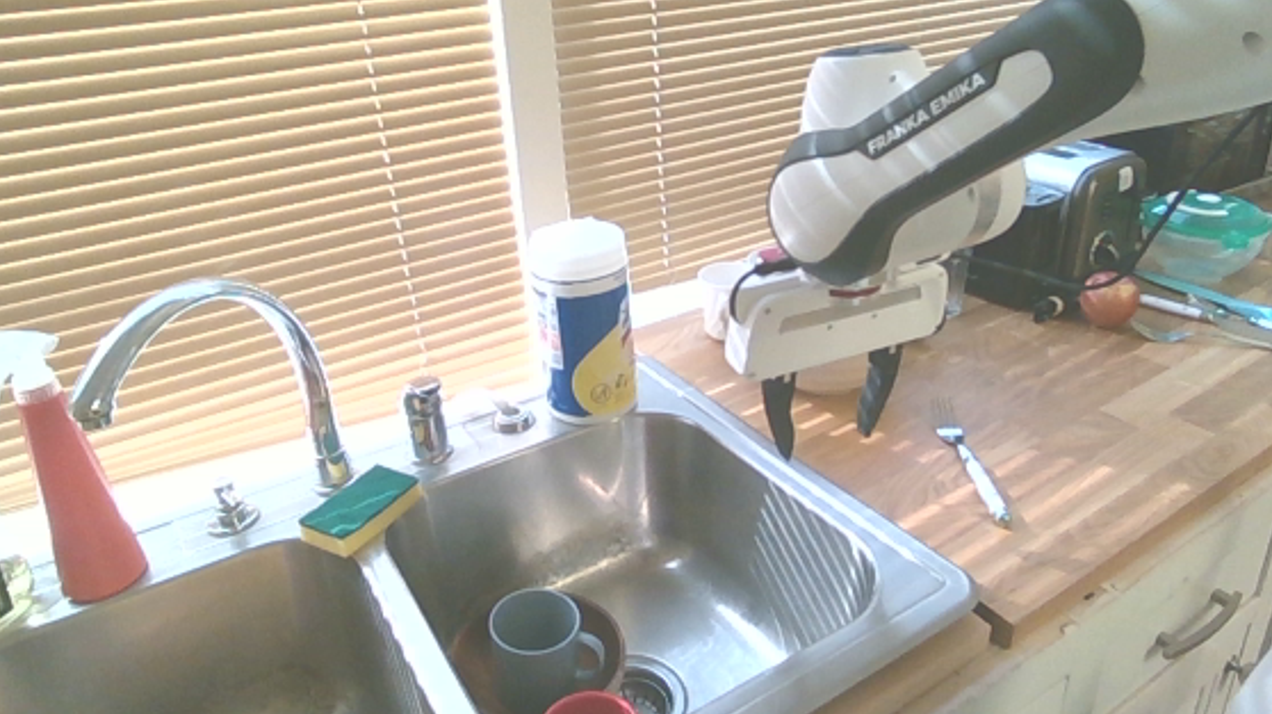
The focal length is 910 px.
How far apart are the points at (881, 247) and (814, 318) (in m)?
0.185
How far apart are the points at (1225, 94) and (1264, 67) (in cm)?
2.0
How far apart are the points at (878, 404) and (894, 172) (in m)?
0.350
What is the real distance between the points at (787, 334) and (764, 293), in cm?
4.5
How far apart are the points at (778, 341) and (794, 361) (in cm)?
2.8
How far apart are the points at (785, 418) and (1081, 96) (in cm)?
41.0
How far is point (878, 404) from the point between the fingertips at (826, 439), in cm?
5.6
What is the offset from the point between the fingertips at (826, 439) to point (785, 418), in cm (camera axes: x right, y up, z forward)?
-4.5, 2.5, -4.6
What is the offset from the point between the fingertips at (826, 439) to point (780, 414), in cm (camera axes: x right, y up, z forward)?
-4.9, 2.9, -4.5
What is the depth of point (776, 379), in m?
0.754
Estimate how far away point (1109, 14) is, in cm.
41.8
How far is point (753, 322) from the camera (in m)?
0.710
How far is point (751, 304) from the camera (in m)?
0.710
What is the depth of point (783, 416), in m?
0.772
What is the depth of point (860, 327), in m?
0.756
